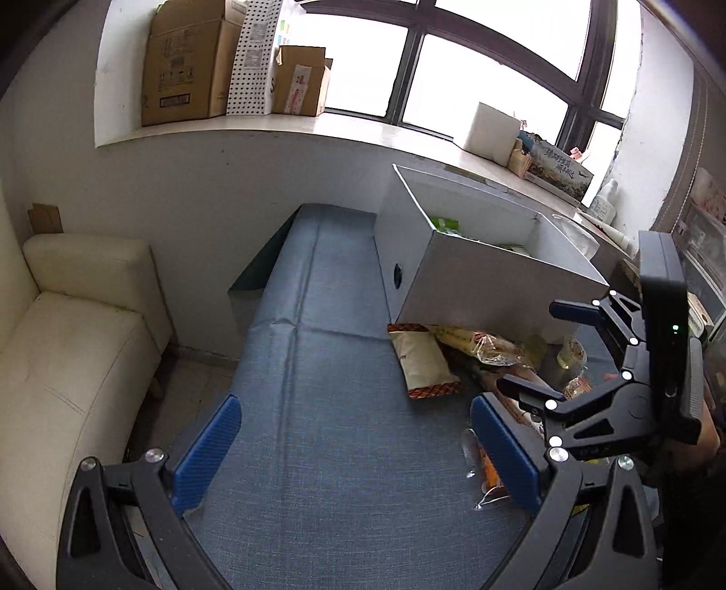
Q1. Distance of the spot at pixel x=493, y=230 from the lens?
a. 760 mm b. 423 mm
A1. b

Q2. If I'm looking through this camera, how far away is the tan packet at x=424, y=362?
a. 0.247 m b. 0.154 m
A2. a

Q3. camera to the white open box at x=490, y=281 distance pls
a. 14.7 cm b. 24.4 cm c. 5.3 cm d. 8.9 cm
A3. b

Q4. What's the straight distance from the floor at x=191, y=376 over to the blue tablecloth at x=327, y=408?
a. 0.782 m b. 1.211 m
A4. a

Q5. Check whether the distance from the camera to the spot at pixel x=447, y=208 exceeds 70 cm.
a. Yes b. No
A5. b

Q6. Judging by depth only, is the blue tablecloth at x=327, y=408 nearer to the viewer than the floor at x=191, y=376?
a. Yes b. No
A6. a

